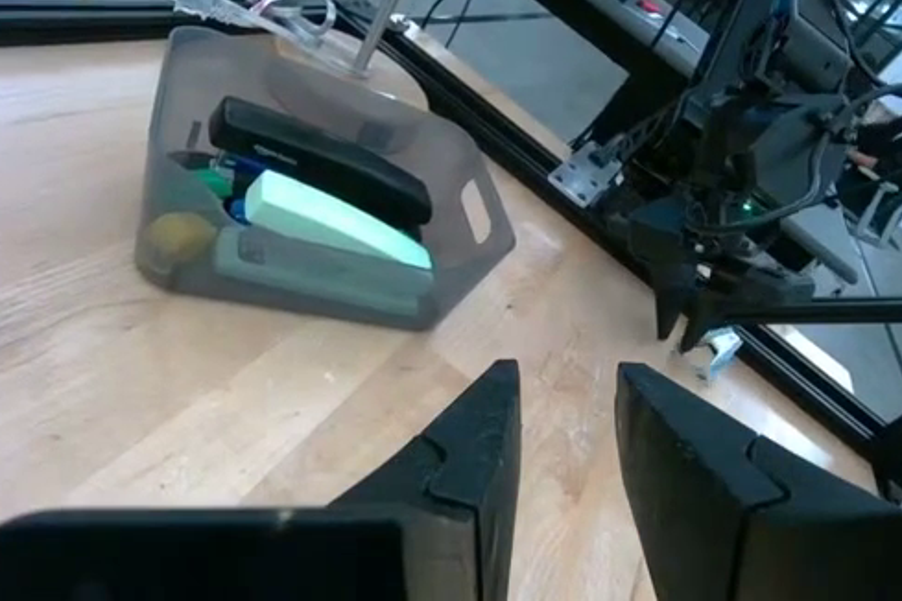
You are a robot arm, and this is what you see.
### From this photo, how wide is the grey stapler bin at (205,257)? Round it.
For the grey stapler bin at (205,257), the width is 20 cm.

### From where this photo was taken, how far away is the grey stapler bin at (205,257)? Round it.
The distance between the lens and the grey stapler bin at (205,257) is 30 cm.

